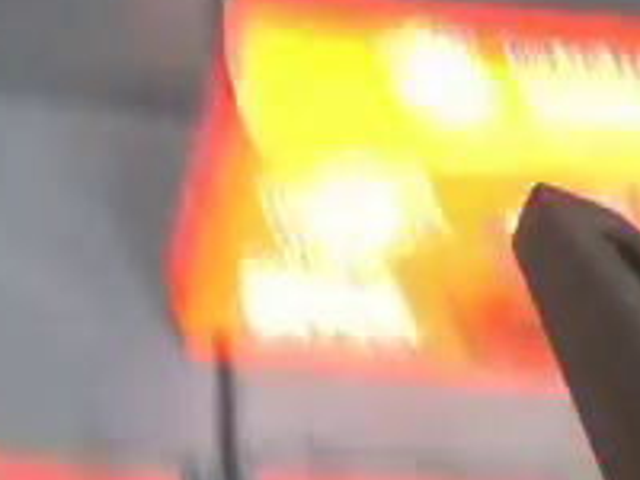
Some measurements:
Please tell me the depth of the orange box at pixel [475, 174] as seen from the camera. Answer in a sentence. The orange box at pixel [475, 174] is at a depth of 10.3 in.
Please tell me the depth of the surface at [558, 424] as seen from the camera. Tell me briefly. The surface at [558, 424] is at a depth of 13.1 in.
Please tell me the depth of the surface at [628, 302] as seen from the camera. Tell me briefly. The surface at [628, 302] is at a depth of 4.4 in.
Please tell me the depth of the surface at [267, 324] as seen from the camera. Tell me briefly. The surface at [267, 324] is at a depth of 12.1 in.
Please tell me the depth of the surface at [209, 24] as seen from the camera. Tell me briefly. The surface at [209, 24] is at a depth of 15.9 in.
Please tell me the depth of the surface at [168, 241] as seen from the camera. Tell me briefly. The surface at [168, 241] is at a depth of 13.3 in.
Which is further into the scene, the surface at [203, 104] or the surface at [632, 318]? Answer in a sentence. Of the surface at [203, 104] and the surface at [632, 318], the one farther from the camera is the surface at [203, 104].
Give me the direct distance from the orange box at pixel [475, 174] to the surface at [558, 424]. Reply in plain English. Straight-line distance, the orange box at pixel [475, 174] to the surface at [558, 424]: 4.1 in.
